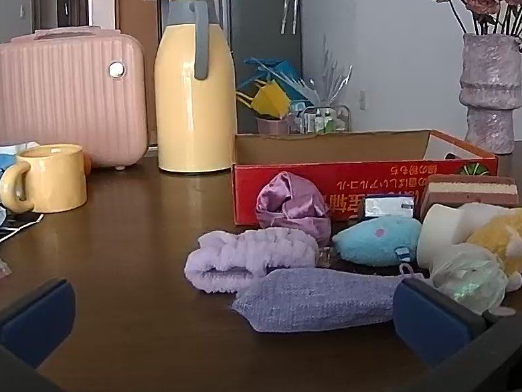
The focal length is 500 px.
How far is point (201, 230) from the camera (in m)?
0.562
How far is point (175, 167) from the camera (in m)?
0.841
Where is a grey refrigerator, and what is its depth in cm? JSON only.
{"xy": [258, 19], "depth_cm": 340.9}
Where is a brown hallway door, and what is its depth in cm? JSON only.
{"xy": [136, 6], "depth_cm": 516.3}
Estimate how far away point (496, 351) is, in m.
0.074
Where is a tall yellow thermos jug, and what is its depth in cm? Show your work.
Location: (195, 100)
Edge pixels: (154, 79), (235, 79)
Size in the image = 235 - 154 = 81 px
Real size: about 13.7 cm
Distance from the camera = focal length * real size / size in the image = 500 * 13.7 / 81 = 84.6 cm
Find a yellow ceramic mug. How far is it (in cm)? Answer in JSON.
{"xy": [51, 178], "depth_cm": 62.8}
